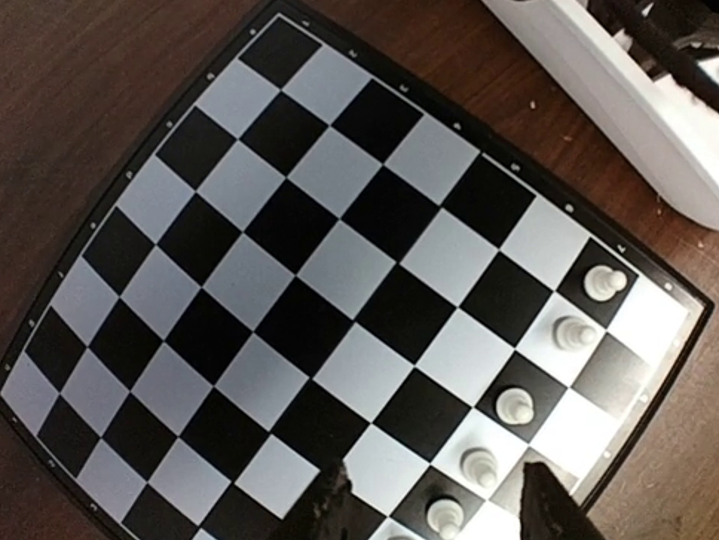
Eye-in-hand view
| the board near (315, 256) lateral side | left |
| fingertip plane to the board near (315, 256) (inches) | 5.0 |
